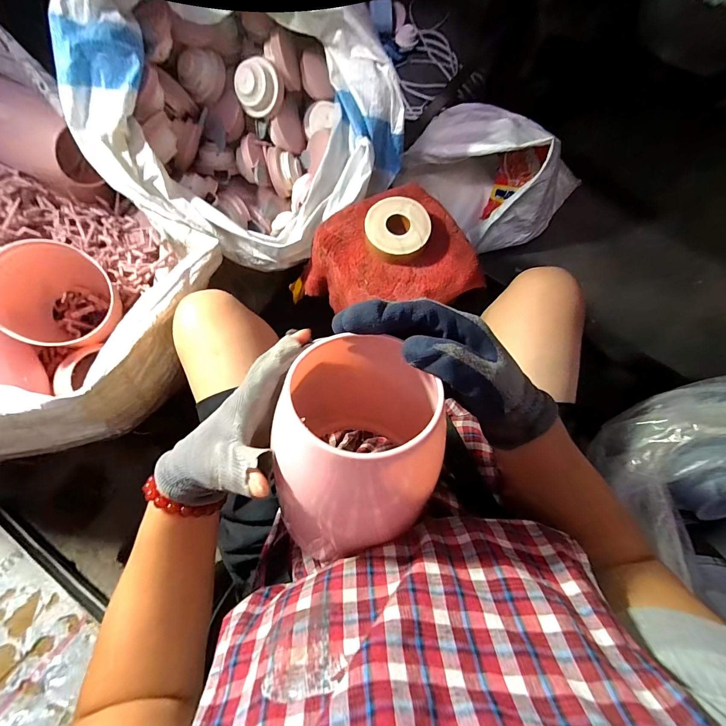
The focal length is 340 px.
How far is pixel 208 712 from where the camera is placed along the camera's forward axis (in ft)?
0.601

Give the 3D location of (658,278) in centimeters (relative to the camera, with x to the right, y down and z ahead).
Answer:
(101.7, -29.2, 117.3)

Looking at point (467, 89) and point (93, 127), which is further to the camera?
point (467, 89)

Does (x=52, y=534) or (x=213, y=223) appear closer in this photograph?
(x=213, y=223)

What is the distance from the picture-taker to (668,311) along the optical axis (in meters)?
1.166

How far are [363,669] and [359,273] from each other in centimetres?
45.9

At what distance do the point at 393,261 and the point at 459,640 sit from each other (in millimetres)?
464

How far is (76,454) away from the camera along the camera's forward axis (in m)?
0.651

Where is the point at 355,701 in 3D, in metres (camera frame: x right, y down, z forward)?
(-0.004, 0.158, 0.159)

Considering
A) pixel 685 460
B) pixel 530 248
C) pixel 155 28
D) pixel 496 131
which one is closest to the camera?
pixel 685 460

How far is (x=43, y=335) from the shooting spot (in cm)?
57.8

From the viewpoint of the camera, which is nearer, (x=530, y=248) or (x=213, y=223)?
(x=213, y=223)

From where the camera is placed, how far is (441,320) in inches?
9.17

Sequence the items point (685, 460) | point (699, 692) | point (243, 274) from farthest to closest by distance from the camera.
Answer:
1. point (243, 274)
2. point (685, 460)
3. point (699, 692)

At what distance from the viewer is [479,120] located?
0.768 metres

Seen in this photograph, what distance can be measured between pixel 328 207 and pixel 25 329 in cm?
51.8

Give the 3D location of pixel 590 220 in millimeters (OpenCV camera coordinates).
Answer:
(815, -511, 1220)

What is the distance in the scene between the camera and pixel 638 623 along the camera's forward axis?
0.724ft

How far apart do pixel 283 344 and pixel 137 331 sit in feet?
0.949

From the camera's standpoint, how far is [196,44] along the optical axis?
570 mm

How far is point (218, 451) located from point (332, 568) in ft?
0.388

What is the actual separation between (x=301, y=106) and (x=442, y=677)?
86.5 centimetres

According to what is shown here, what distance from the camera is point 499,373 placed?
0.225 meters
